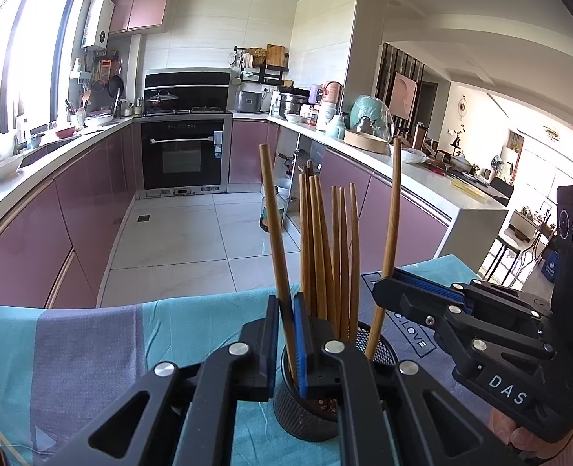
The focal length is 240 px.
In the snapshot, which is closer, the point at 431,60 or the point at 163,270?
the point at 163,270

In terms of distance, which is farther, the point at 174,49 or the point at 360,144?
the point at 174,49

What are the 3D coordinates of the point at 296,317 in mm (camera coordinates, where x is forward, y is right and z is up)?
(104, 5, -38)

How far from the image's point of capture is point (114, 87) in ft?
5.383

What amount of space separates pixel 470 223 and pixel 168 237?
1.758m

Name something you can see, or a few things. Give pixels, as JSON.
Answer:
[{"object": "black mesh cylindrical holder", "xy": [308, 414]}]

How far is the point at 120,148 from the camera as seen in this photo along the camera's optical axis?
144.1cm

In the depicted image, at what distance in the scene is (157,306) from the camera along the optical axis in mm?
268

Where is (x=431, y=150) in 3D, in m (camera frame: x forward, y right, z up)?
(2.414, 1.740, 0.994)

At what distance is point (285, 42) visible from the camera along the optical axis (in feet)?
7.133

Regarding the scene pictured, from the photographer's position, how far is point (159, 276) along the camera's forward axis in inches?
50.13

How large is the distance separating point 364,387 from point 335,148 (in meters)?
1.244

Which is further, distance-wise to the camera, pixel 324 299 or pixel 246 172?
pixel 246 172

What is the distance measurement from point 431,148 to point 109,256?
350.5 cm

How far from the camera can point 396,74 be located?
9.450 feet

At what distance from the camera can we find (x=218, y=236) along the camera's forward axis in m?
1.711

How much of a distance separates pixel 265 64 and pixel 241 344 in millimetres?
2890

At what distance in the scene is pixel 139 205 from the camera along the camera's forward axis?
6.286 feet
